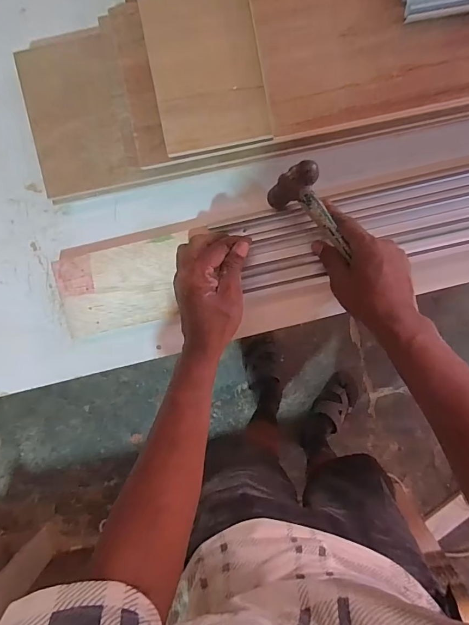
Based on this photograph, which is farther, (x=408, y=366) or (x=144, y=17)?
(x=144, y=17)

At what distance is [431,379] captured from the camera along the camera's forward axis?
1.079 feet

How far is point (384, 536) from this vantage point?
0.59 metres

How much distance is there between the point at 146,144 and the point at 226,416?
3.386 ft

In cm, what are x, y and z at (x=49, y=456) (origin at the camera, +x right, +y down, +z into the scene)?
(-66.2, 51.5, 137.4)

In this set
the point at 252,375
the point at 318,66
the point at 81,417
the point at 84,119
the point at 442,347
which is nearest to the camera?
the point at 442,347

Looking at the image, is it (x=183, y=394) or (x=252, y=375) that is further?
(x=252, y=375)

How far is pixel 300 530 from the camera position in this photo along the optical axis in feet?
1.78

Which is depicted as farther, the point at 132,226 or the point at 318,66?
the point at 132,226

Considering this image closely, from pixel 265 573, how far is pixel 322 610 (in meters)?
0.17

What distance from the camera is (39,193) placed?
493 mm

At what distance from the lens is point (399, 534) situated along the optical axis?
608 mm

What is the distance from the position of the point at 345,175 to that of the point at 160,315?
306 millimetres

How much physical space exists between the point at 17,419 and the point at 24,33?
126.6 centimetres

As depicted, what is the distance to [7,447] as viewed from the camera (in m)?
1.40

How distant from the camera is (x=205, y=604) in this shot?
0.43 m

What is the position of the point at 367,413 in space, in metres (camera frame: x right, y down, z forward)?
(0.458, 0.345, 1.268)

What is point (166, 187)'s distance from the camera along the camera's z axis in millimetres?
487

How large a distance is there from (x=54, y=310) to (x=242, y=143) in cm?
32.1

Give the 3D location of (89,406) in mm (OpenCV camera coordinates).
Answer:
(-508, 330, 1343)

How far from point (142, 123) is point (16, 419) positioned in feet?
4.33

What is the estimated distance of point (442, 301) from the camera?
122.4cm

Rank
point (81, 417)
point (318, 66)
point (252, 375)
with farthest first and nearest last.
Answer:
point (81, 417) → point (252, 375) → point (318, 66)
